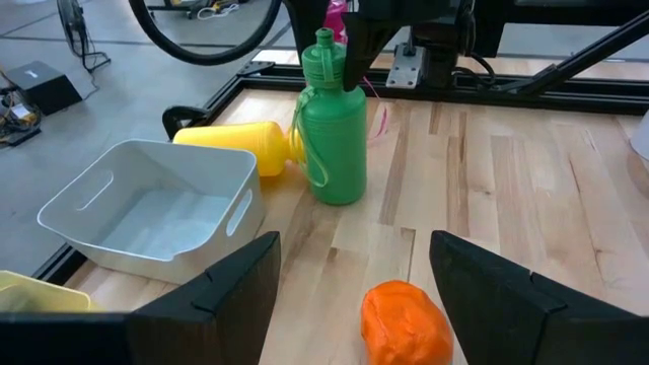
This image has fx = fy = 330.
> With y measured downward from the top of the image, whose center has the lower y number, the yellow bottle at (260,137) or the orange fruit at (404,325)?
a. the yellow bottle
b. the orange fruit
a
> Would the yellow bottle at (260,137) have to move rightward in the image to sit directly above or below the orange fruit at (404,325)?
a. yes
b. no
a
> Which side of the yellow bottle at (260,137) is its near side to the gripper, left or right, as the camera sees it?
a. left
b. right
b
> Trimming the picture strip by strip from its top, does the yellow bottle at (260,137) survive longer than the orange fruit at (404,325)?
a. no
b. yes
a
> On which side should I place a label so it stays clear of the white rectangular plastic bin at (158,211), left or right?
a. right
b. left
a
